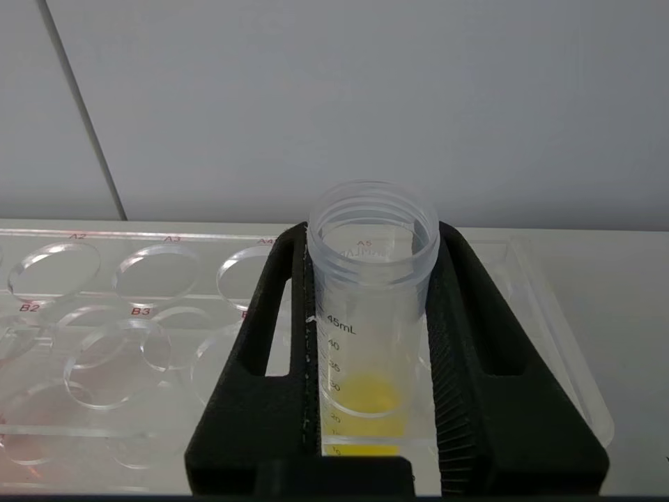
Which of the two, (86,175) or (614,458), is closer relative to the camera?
(614,458)

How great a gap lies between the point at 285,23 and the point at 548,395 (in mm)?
214

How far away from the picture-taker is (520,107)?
0.858 ft

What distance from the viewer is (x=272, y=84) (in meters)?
0.251

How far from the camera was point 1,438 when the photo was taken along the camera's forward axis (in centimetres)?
17.1

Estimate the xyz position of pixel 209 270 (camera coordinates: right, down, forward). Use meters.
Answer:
(-0.071, 0.011, 0.256)

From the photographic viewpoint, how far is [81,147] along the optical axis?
0.277 metres

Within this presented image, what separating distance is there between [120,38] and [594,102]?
0.262 metres

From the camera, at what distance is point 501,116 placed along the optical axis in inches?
10.41

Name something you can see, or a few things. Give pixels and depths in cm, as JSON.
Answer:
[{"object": "rack", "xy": [90, 279], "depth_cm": 25.2}, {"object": "yellow-pigment tube", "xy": [369, 307], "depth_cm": 12.1}]

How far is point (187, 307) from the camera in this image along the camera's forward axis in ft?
0.756

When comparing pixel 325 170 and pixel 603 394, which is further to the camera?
pixel 325 170

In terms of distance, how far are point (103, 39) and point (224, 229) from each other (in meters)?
0.123

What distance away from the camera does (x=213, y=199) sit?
0.301m

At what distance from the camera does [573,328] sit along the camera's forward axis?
233 millimetres

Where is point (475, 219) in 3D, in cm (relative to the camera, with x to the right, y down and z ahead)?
(9.7, -2.1, 31.3)

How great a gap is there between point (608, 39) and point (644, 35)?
0.060 feet

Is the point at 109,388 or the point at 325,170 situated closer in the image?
the point at 109,388
